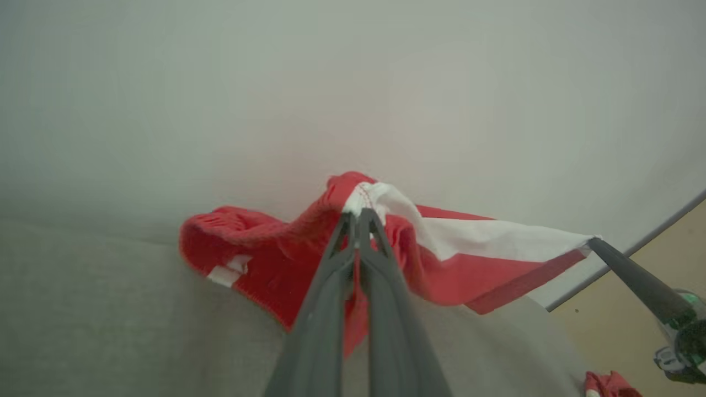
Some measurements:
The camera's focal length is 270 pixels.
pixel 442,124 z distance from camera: 13.2 inches
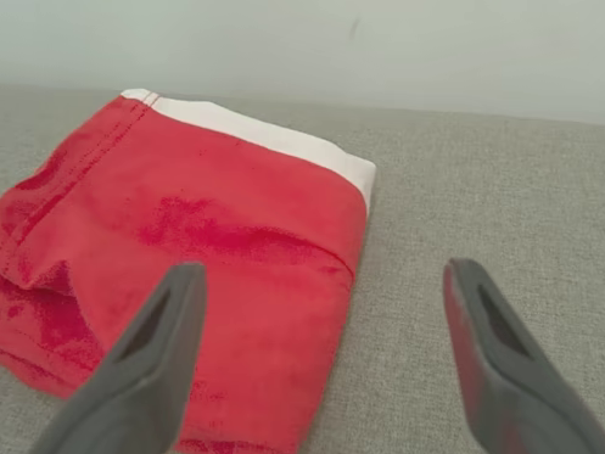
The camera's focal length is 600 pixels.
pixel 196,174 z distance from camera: 11.2 inches
